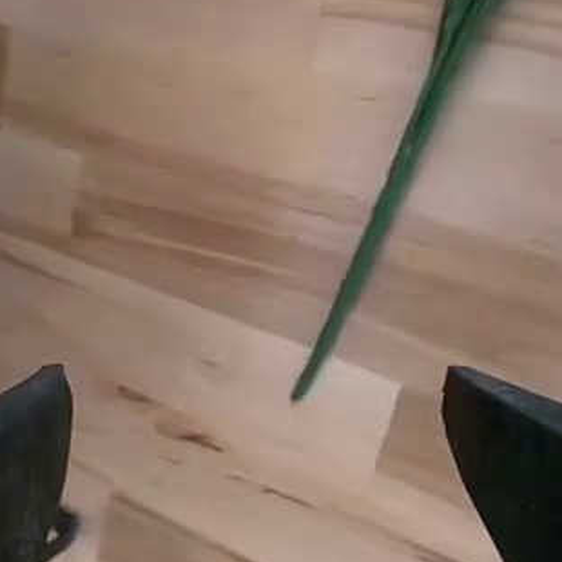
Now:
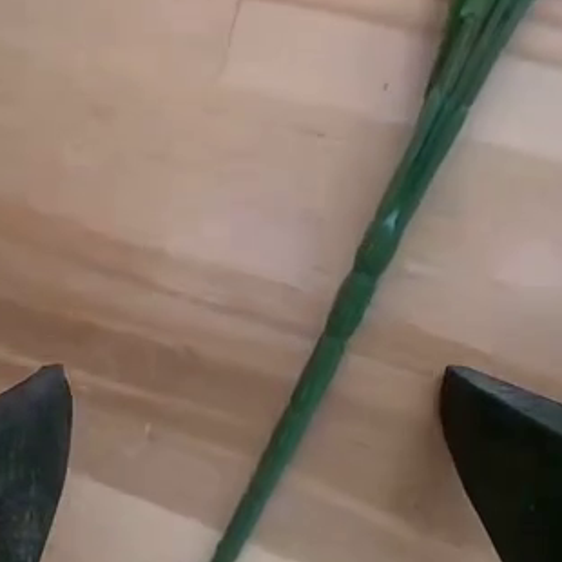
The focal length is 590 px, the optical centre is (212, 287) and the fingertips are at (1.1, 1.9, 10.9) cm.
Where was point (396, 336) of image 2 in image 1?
[415, 224]
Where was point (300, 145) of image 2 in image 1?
[358, 107]
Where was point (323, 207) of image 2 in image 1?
[371, 145]
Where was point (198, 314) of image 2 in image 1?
[298, 216]
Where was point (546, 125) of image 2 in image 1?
[511, 85]
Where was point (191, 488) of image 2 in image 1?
[293, 322]
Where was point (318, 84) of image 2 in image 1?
[368, 68]
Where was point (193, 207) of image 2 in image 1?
[294, 150]
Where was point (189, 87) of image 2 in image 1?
[290, 76]
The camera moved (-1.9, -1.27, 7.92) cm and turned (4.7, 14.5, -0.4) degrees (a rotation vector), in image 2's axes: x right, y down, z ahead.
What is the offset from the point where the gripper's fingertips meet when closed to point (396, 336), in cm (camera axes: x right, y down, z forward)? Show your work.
Match in image 1: (415, 224)
Lens distortion: small
With the camera's turn undone = (415, 224) rotated by (-4.7, -14.5, 0.4) degrees = (258, 276)
Parallax in x = 258 - 396 = -138 px
Pixels from centre = 258 - 212 = 46 px
Depth = (focal length × move right - pixels from centre × move ahead) / parallax = (590 × (-1.9) - 46 × 7.92) / (-138) = (-1121 - 364.32) / (-138) = -1485.32 / (-138) = 10.8 cm
Right of the camera = (x - centre x) × depth / focal length = (396 - 212) × 10.8 / 590 = 3.4 cm
Down from the camera = (y - centre y) × depth / focal length = (336 - 287) × 10.8 / 590 = 0.9 cm
Offset = (right, down, depth) - fingertips = (3.4, 0.9, 10.8) - (1.1, 1.9, 10.9) = (2.3, -1.0, -0.1) cm
Is that point where the fingertips would close? maybe
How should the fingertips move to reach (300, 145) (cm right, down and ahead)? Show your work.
Match in image 1: (358, 107)
Lens distortion: small
With the camera's turn undone = (358, 107) rotated by (-4.7, -14.5, 0.4) degrees = (205, 164)
Parallax in x = 205 - 300 = -95 px
Pixels from centre = 205 - 212 = -7 px
Depth = (focal length × move right - pixels from centre × move ahead) / parallax = (590 × (-1.9) - (-7) × 7.92) / (-95) = (-1121 - (-55.44)) / (-95) = -1065.56 / (-95) = 11.2 cm
Right of the camera = (x - centre x) × depth / focal length = (300 - 212) × 11.2 / 590 = 1.7 cm
Down from the camera = (y - centre y) × depth / focal length = (145 - 287) × 11.2 / 590 = -2.7 cm
Offset = (right, down, depth) - fingertips = (1.7, -2.7, 11.2) - (1.1, 1.9, 10.9) = (0.6, -4.6, 0.3) cm
Is that point where the fingertips would close? no
